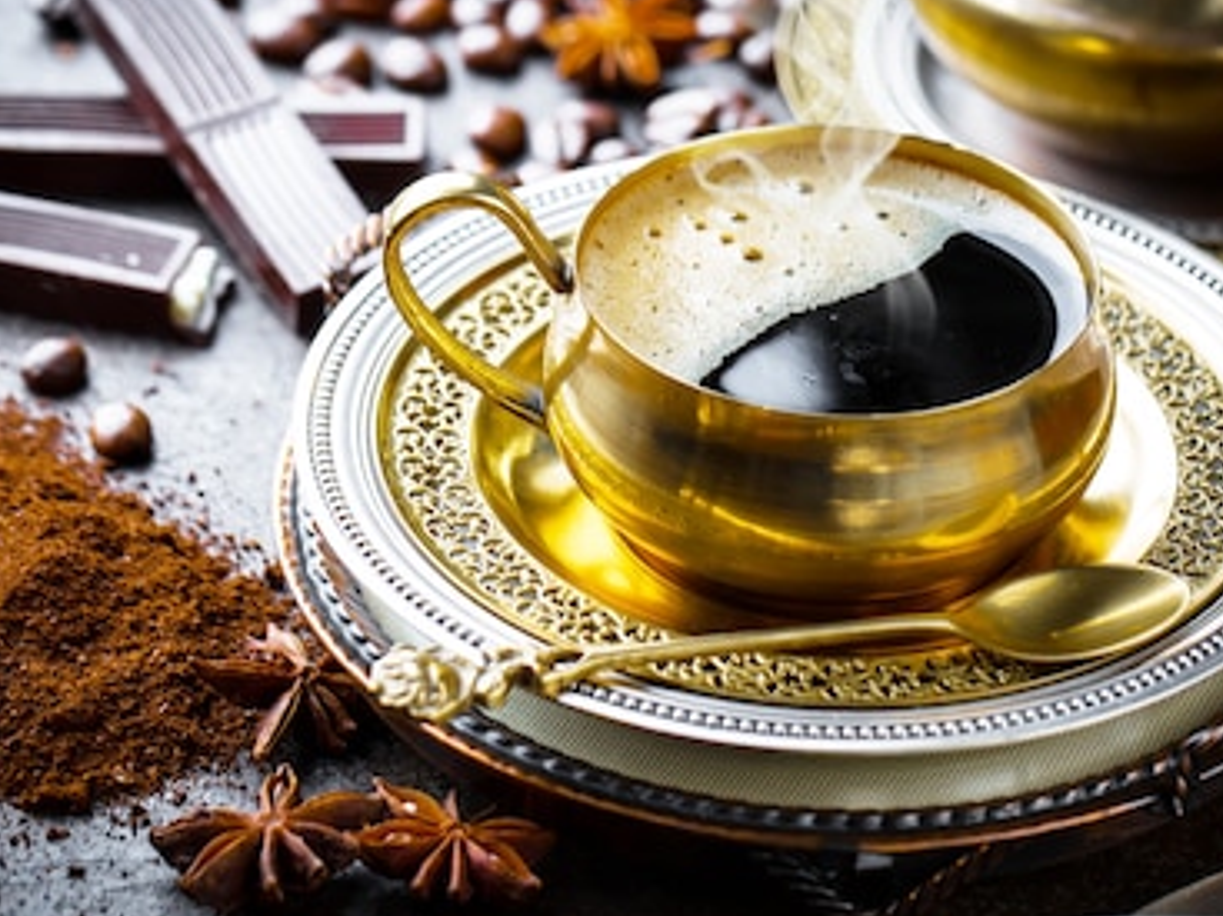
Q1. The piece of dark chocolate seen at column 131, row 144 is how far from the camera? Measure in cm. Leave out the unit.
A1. 73.9

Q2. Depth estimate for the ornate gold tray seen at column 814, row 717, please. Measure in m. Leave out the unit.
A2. 0.565

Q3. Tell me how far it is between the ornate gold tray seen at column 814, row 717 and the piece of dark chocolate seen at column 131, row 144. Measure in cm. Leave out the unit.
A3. 23.9

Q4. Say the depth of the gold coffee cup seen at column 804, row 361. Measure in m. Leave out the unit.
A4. 0.592

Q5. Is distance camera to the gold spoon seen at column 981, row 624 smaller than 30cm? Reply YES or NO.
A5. NO

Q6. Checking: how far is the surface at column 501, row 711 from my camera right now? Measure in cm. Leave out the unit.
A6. 57.6

